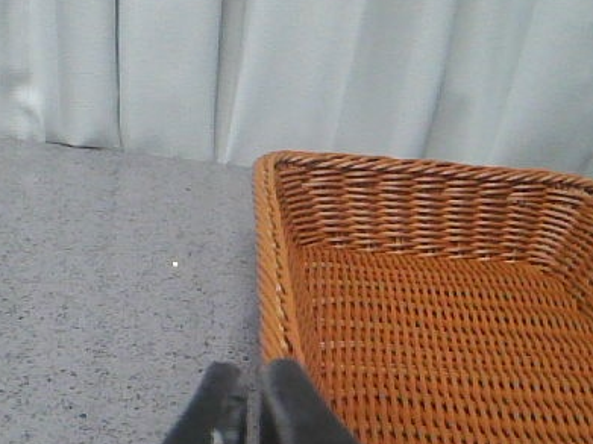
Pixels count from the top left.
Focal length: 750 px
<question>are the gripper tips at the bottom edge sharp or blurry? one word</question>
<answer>Blurry</answer>
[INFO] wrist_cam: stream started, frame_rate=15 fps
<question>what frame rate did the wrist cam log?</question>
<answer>15 fps</answer>
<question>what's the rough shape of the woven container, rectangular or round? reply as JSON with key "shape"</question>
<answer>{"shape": "rectangular"}</answer>
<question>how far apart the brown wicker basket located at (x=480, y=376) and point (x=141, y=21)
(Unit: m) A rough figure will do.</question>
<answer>0.38 m</answer>
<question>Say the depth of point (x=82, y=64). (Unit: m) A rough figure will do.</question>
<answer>0.60 m</answer>
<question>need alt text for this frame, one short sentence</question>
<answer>An empty woven basket sits on a speckled grey surface in front of a pale curtain.</answer>
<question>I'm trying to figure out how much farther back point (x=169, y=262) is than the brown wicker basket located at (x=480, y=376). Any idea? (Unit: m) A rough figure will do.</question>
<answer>0.09 m</answer>
